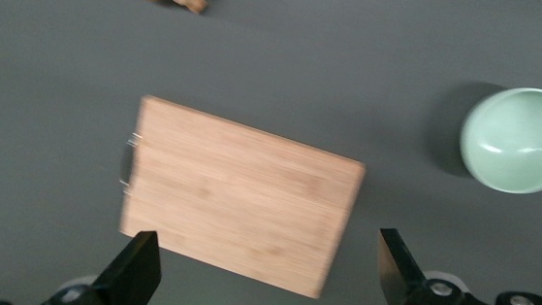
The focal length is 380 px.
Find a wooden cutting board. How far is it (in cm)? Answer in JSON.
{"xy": [250, 202], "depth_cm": 56.6}
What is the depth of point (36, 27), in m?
0.555
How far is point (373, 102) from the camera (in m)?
0.519
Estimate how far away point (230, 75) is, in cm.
53.5
